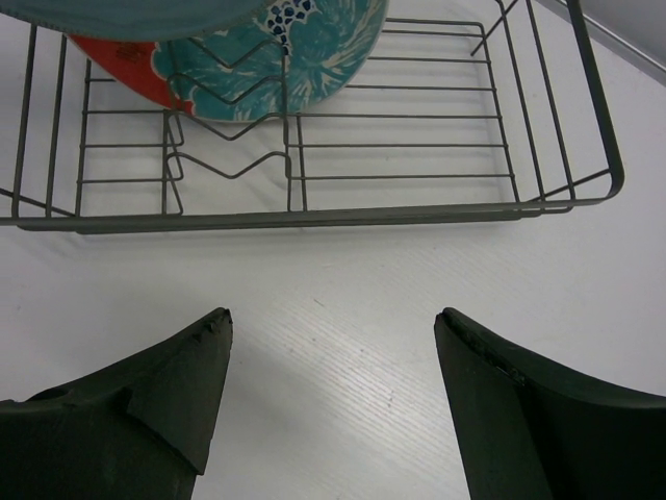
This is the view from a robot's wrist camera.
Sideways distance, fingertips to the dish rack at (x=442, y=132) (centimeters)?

10.4 cm right.

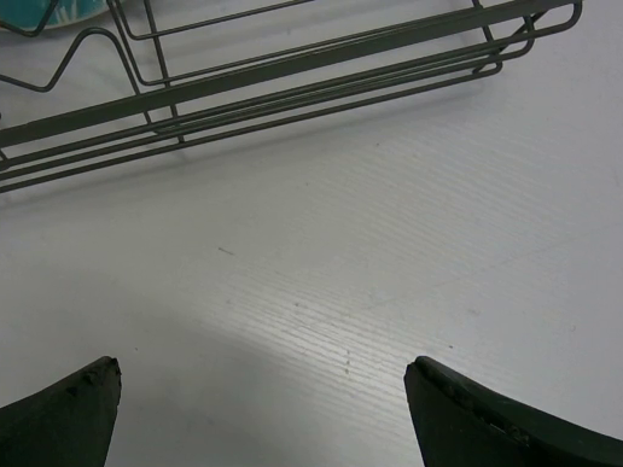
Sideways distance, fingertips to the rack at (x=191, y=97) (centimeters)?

2.7 cm left.

